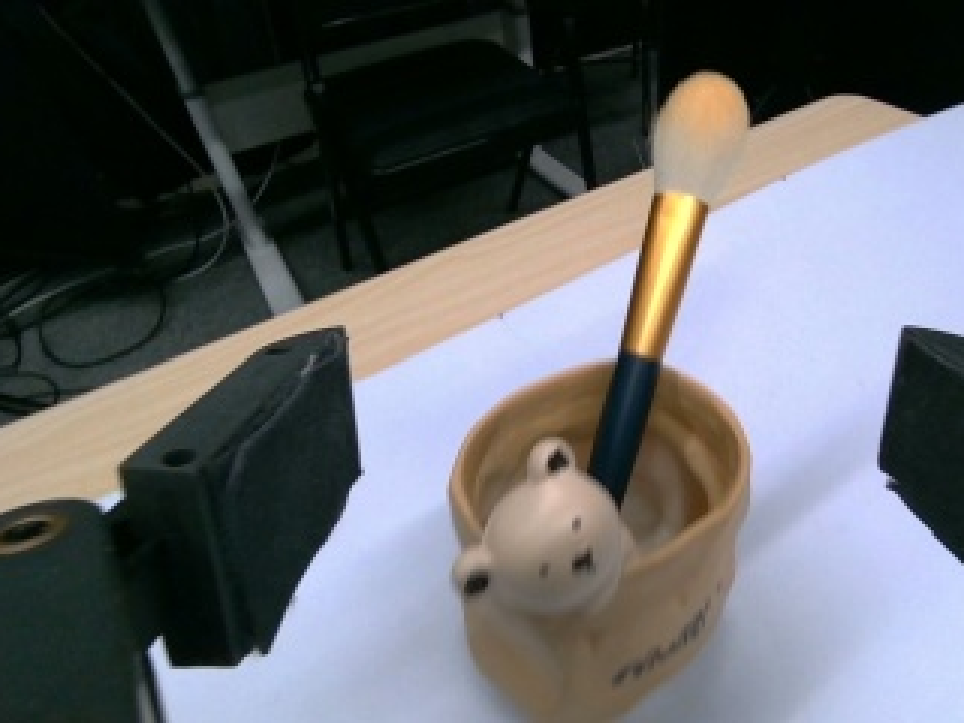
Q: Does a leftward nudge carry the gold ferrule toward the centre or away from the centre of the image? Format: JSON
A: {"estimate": "toward the centre"}
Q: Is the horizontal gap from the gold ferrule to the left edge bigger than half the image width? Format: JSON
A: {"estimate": "yes"}
